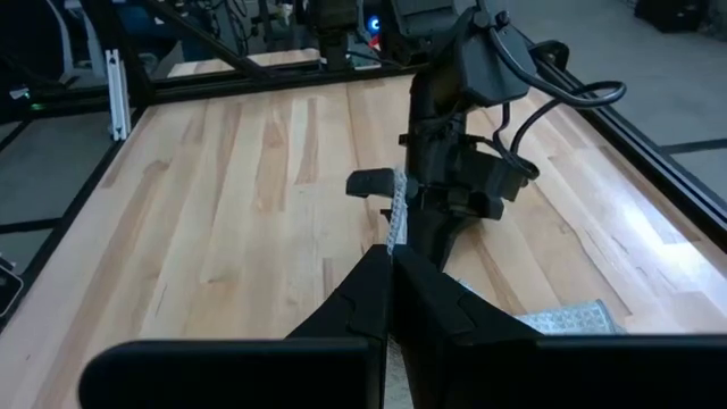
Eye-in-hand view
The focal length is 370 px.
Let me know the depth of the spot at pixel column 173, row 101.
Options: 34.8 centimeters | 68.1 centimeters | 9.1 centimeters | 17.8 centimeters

68.1 centimeters

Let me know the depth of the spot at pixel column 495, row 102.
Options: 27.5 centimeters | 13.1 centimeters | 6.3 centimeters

27.5 centimeters

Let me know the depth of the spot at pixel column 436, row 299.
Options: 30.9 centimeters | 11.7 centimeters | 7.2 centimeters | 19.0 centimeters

7.2 centimeters

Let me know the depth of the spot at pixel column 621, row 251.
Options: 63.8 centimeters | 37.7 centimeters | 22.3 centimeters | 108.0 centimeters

37.7 centimeters

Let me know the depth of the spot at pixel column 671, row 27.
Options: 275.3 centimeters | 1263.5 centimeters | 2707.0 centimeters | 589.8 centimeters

275.3 centimeters

